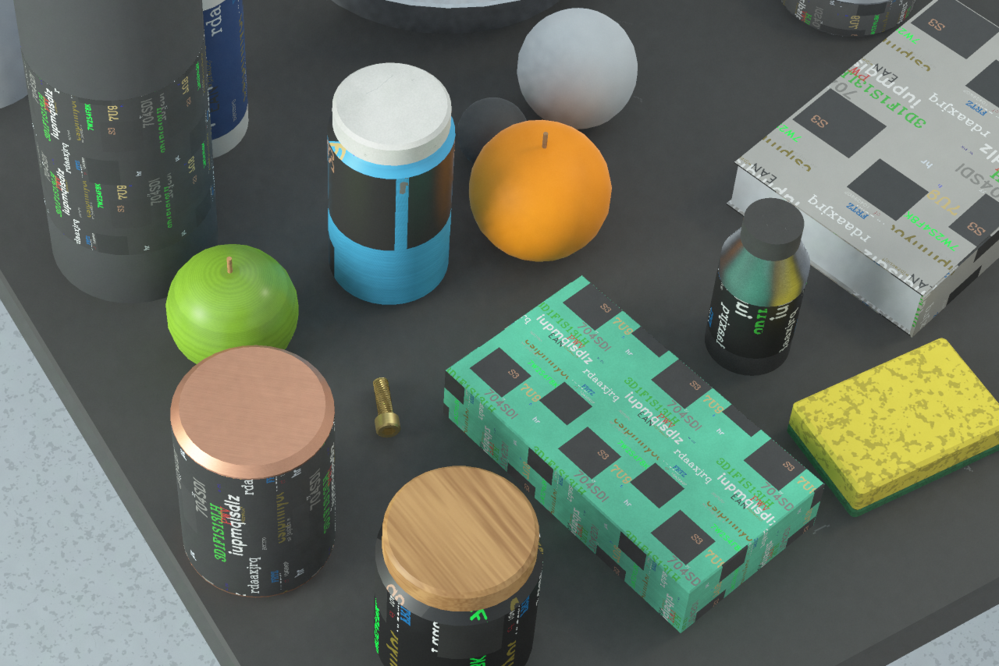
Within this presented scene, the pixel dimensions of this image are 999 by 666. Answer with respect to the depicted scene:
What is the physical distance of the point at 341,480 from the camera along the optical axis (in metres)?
1.179

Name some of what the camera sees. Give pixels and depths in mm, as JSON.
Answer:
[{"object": "ball", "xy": [577, 68], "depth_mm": 1280}]

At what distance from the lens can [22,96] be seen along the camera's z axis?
1.323 meters

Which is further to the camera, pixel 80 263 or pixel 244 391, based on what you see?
pixel 80 263

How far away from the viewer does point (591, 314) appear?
3.946ft

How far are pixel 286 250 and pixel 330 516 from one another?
0.650 ft

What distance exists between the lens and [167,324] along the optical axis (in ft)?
4.046

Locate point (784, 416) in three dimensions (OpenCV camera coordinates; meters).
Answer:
(0.146, 0.043, 1.217)

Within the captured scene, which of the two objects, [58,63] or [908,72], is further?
[908,72]

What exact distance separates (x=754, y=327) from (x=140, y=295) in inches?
12.54

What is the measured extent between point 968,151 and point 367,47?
1.130ft

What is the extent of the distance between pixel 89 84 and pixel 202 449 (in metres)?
0.187

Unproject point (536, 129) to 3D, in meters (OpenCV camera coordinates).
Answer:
(0.019, -0.106, 1.238)

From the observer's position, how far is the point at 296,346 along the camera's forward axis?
1228 millimetres

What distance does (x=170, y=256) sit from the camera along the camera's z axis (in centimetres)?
122.0

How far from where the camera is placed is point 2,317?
2.390m

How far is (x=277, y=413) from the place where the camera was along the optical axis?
106.8 cm

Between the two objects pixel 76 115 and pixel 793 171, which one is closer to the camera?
pixel 76 115
